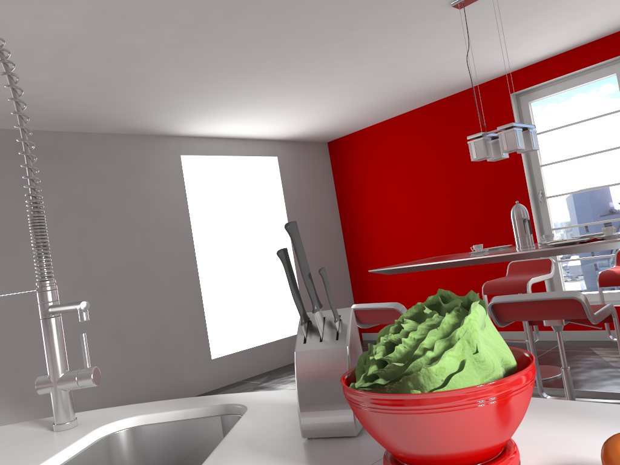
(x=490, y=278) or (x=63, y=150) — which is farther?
(x=490, y=278)

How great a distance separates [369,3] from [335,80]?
52.4 inches

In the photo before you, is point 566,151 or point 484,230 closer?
point 566,151

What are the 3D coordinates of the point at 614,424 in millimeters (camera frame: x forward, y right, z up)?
(679, 386, -243)

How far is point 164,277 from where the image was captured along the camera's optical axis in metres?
5.19

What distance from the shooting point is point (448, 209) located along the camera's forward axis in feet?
19.1

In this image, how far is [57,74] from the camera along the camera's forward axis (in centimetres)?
351

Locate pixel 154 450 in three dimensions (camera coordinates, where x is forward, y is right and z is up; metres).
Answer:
(1.12, -0.32, -0.45)

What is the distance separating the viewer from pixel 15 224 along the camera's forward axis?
4.37 m

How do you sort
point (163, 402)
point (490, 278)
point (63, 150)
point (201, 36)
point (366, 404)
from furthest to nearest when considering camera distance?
1. point (490, 278)
2. point (63, 150)
3. point (201, 36)
4. point (163, 402)
5. point (366, 404)

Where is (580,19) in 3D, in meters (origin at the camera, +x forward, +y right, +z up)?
(4.08, 2.05, 1.62)

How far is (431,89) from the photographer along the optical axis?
5.34 m

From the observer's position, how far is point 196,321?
5353 millimetres

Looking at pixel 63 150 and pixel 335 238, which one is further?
pixel 335 238

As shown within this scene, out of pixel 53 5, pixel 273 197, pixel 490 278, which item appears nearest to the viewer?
pixel 53 5

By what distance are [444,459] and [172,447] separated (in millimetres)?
726

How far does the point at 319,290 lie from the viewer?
6.55m

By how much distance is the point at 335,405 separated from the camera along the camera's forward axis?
2.61ft

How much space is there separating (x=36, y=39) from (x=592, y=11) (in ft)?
12.4

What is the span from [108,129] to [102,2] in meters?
2.33

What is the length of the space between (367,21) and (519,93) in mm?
2434

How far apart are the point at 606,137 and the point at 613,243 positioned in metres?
2.64

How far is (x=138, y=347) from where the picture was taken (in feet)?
16.1
